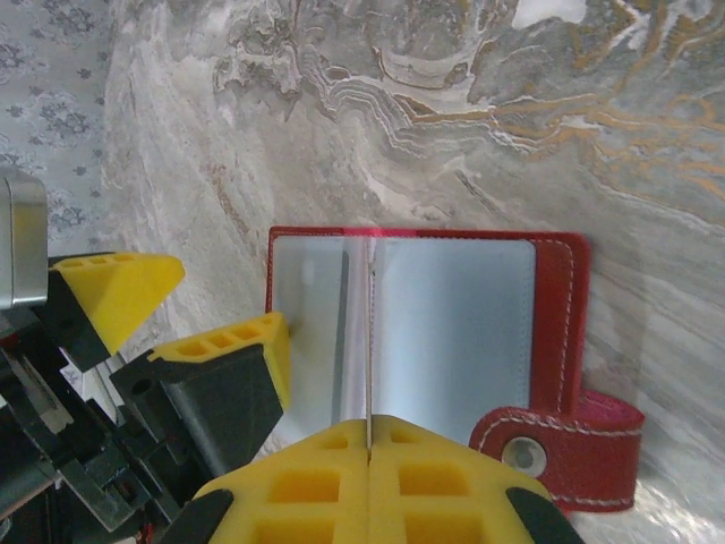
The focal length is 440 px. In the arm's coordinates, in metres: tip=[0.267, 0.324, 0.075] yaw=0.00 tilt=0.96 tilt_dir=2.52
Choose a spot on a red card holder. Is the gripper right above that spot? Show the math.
Red card holder: at (585, 431)
Spot straight below the gripper: (495, 402)
Offset right in the picture ~ 0.027 m
Offset up in the picture ~ -0.001 m
Picture right, in the arm's axes = (cos(yaw), sin(yaw)) = (cos(0.00), sin(0.00)) = (1.000, 0.000)
Picture up, in the arm's axes = (-sin(yaw), cos(yaw)) = (0.000, 1.000)
Move = offset right * picture right + offset up * picture up = 0.027 * (1.000, 0.000) + (-0.001) * (0.000, 1.000) = (0.027, -0.001) m
New position = tip + move = (0.267, 0.324) + (0.027, -0.001) = (0.294, 0.323) m
Length of the move = sqrt(0.027**2 + (-0.001)**2) = 0.027 m
Lined up (within 0.02 m)? 0.027 >= 0.02, so no
